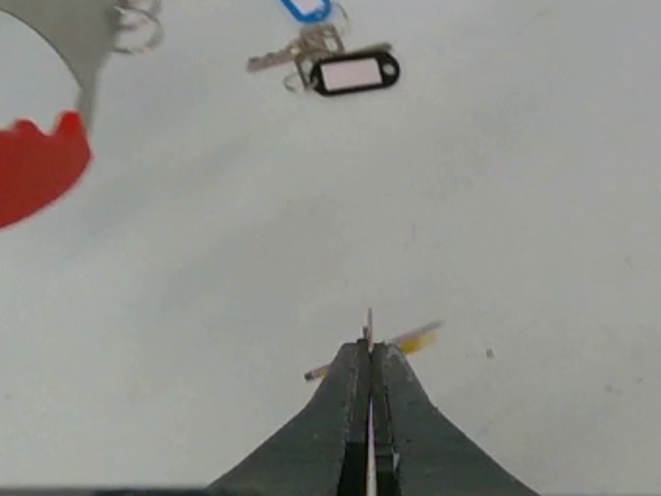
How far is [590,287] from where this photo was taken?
14.12 inches

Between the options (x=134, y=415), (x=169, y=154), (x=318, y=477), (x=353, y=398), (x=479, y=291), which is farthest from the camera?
(x=169, y=154)

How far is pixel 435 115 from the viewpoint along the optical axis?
0.397 meters

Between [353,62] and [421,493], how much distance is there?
1.153ft

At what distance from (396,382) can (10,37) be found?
14.51 inches

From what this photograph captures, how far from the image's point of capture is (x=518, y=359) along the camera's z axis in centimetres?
34.5

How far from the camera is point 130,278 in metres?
0.360

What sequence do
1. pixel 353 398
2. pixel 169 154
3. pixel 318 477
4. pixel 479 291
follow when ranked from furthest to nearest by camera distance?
pixel 169 154
pixel 479 291
pixel 353 398
pixel 318 477

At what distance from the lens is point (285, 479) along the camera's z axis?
8.2 centimetres

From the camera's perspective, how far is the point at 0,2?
0.540 ft

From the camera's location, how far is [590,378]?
341mm

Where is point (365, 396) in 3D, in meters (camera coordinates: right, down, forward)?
(0.005, 0.022, 0.111)

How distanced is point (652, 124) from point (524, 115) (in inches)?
2.72

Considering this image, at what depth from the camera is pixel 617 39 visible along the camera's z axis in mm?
417

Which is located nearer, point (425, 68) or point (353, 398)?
point (353, 398)

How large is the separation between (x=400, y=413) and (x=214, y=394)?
246mm

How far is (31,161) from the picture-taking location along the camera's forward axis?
0.621ft

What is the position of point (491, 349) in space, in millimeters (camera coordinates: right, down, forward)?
(75, 47, 346)

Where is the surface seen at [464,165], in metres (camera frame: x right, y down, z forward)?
(0.069, -0.042, 0.385)

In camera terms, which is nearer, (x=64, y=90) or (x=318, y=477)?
(x=318, y=477)

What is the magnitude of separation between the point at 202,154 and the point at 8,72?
113 millimetres

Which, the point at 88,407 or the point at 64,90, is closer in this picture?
the point at 88,407
